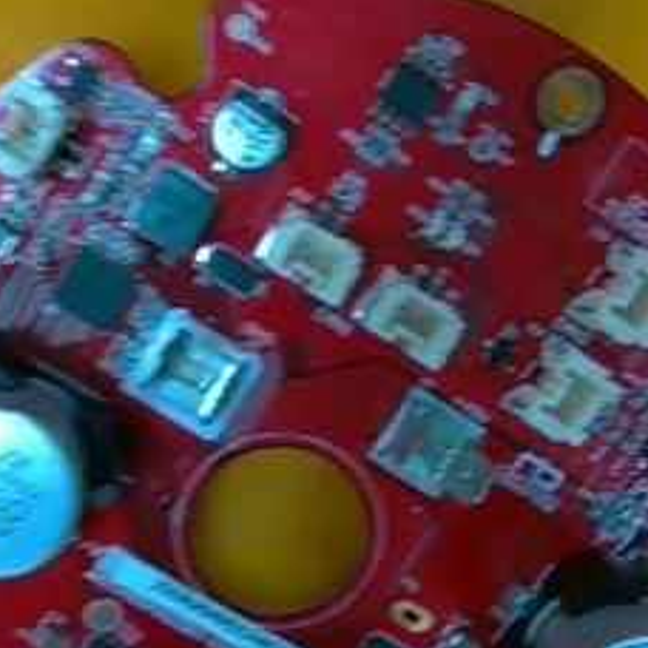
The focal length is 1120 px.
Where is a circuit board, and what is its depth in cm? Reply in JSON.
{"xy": [510, 305], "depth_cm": 10.7}
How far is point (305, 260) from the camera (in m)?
0.100
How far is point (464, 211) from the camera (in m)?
0.105
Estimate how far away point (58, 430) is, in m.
0.097
